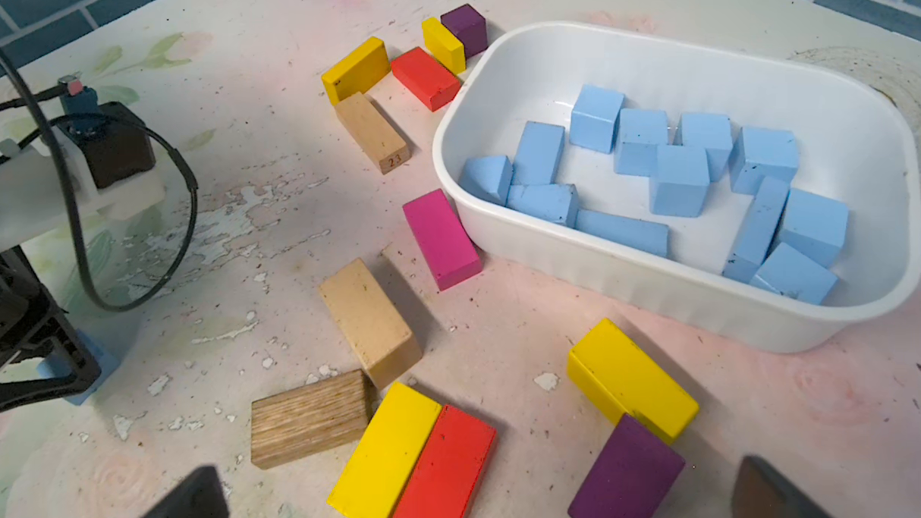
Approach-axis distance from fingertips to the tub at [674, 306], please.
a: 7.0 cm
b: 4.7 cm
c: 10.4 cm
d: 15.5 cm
d

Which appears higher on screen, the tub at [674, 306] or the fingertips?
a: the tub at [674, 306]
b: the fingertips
a

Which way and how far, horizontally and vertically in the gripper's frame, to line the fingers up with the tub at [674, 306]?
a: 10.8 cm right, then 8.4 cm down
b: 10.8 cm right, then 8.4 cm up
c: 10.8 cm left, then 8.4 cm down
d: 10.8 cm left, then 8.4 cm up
a

